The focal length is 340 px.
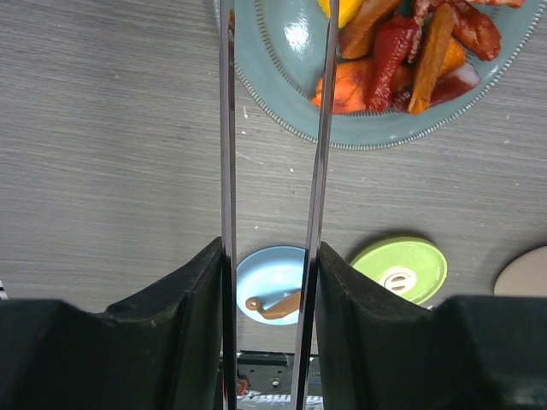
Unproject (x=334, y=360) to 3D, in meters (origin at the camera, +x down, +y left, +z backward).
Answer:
(0.042, -0.017, -0.091)

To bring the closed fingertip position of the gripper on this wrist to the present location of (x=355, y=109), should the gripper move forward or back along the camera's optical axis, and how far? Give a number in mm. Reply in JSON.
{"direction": "forward", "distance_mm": 100}

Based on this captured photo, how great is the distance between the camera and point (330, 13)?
0.734 ft

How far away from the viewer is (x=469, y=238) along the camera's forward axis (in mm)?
364

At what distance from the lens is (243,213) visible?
33.1cm

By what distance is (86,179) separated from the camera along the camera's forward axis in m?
0.301

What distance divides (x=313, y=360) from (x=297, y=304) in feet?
0.563

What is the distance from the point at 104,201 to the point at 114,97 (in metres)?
0.102

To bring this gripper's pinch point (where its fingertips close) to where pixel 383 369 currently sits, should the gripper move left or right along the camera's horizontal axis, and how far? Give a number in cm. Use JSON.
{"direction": "right", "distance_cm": 2.1}

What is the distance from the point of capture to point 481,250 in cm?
37.6

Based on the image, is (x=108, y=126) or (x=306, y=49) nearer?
(x=306, y=49)

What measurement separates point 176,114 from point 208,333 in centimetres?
21.3

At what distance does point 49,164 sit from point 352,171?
269 millimetres

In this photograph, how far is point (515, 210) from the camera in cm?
34.6

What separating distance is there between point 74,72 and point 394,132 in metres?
0.251

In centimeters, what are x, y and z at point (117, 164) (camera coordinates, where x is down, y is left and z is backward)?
(-3.7, 13.8, -29.4)

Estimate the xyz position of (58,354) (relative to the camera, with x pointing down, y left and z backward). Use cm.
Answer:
(1.6, 2.3, -3.5)

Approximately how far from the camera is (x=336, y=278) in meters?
0.096

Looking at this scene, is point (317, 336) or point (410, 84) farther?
point (410, 84)

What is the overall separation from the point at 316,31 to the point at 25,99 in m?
0.229

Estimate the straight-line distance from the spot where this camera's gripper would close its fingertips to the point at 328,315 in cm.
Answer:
5.6

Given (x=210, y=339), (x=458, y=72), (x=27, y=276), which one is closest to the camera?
(x=210, y=339)

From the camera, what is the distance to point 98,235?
13.27 inches

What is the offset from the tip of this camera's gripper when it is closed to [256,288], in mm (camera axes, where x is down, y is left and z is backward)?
(70, 16, -209)

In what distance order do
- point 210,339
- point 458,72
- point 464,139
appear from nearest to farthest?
point 210,339
point 458,72
point 464,139

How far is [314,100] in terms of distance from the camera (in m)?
0.248
